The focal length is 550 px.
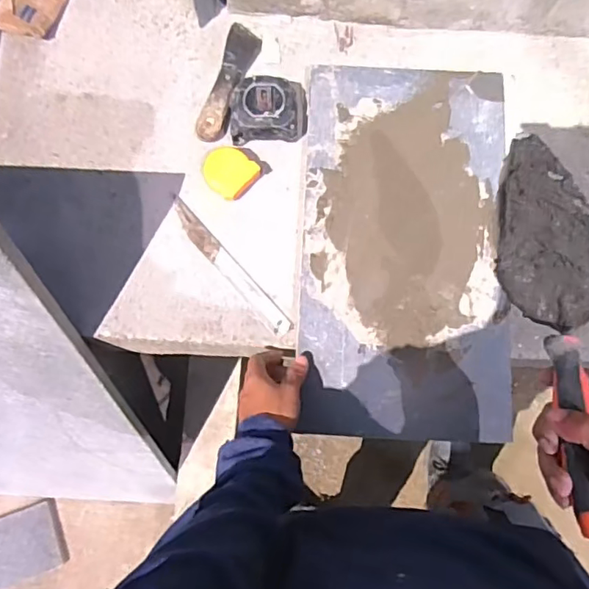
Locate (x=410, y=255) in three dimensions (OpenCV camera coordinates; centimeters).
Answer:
(14.2, -4.7, 66.5)

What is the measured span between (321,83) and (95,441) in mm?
665

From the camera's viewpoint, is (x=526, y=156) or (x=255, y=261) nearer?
(x=526, y=156)

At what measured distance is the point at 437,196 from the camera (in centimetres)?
67.9

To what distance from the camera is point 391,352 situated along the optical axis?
64.2cm

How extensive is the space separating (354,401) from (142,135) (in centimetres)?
43.7

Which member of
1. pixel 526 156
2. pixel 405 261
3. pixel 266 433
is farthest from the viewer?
pixel 405 261

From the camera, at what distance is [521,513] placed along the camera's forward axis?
23.65 inches

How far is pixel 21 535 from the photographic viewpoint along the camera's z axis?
125.3 centimetres

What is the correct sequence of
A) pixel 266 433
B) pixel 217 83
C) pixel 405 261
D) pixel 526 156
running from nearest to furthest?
pixel 526 156
pixel 266 433
pixel 405 261
pixel 217 83

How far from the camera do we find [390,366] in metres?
0.641

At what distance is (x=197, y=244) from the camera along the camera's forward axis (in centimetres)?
69.2

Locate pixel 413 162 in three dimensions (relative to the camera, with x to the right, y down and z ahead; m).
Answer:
(0.150, -0.166, 0.688)

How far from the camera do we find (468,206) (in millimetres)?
675

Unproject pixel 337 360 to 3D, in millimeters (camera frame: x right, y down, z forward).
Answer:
(50, 77, 643)

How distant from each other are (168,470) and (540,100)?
0.911m

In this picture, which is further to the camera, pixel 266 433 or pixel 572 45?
pixel 572 45

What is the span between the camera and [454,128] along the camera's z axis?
27.43 inches

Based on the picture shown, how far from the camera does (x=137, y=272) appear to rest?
69.1 centimetres

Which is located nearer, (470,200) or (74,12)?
(470,200)

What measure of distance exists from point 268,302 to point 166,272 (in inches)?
5.15

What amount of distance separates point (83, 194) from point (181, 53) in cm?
23.6

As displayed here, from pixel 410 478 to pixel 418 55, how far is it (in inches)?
36.72
